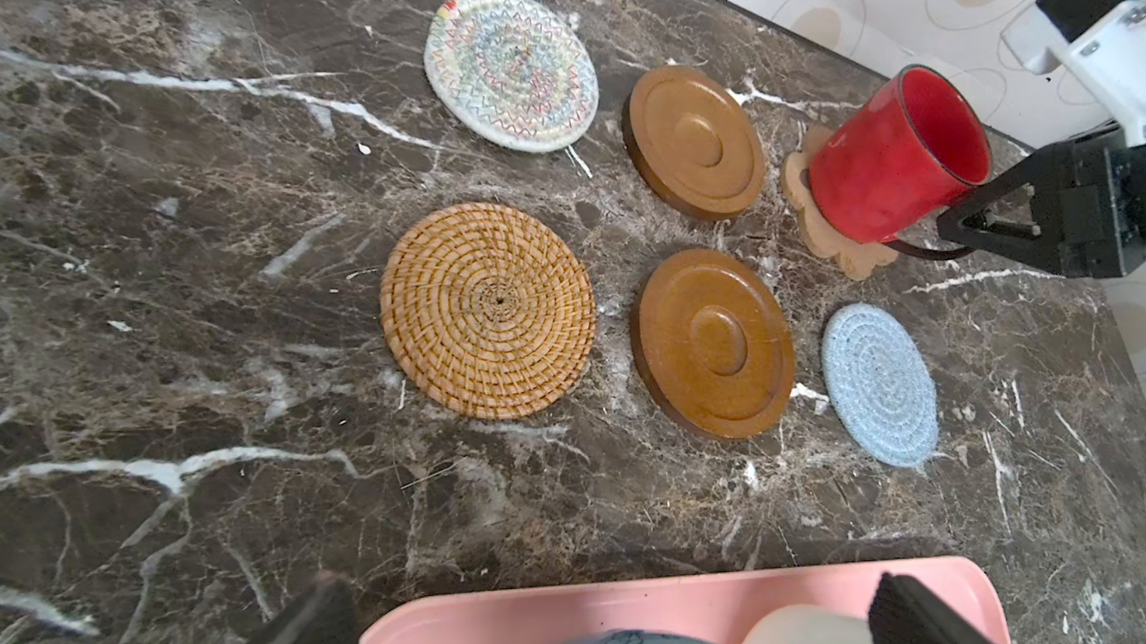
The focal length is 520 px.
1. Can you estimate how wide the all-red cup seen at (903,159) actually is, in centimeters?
8.0 cm
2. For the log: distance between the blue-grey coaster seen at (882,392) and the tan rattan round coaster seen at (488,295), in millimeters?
272 mm
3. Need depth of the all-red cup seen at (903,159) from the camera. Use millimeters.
332 mm
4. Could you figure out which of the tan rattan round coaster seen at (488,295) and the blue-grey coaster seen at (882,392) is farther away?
the blue-grey coaster
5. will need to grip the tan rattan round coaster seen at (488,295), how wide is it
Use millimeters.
106 mm
